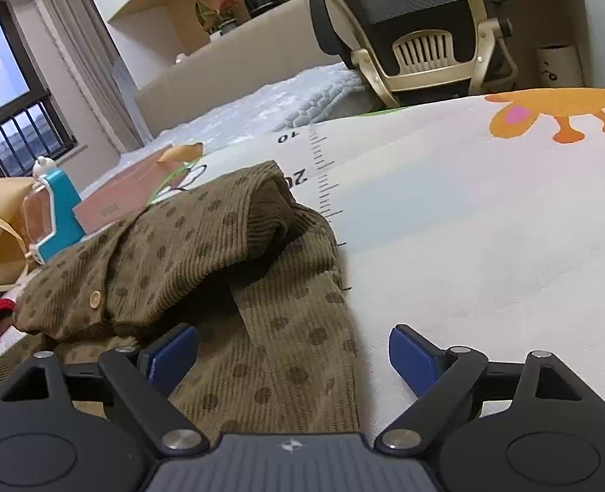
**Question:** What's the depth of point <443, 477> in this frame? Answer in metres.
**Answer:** Looks like 0.046 m.

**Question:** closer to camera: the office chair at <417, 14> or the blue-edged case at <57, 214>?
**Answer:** The blue-edged case is closest.

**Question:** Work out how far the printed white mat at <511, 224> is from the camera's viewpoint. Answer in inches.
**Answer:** The camera is 7.8 in from the printed white mat at <511, 224>.

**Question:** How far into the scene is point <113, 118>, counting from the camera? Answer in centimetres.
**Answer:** The camera is 248.0 cm from point <113, 118>.

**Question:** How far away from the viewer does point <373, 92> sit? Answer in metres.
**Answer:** It's roughly 1.136 m from the lens.

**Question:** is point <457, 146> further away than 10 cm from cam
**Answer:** Yes.

